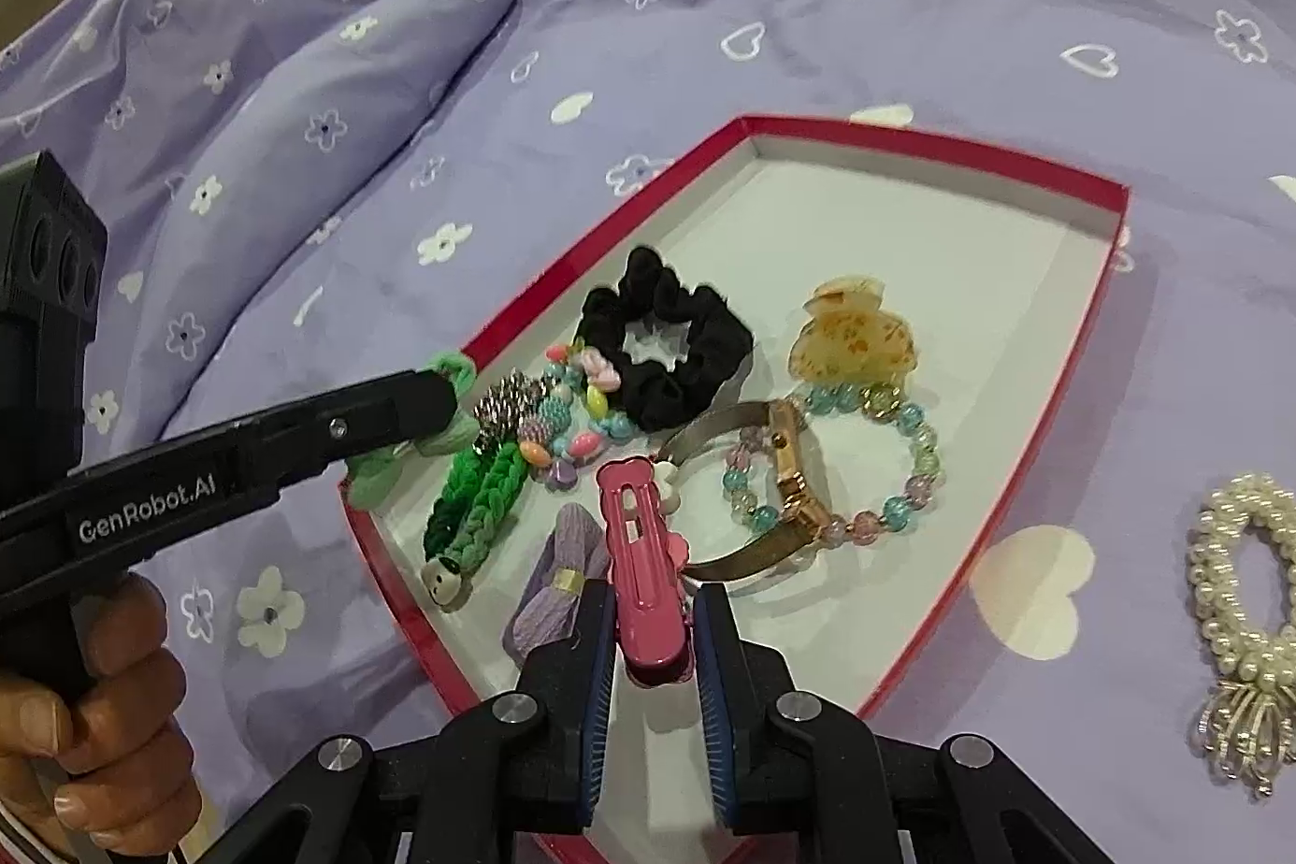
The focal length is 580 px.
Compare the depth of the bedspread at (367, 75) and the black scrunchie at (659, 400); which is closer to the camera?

black scrunchie

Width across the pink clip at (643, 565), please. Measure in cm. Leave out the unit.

1.5

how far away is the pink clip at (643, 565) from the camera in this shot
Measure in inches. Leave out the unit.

5.1

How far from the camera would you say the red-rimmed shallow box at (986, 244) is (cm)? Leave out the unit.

19.8

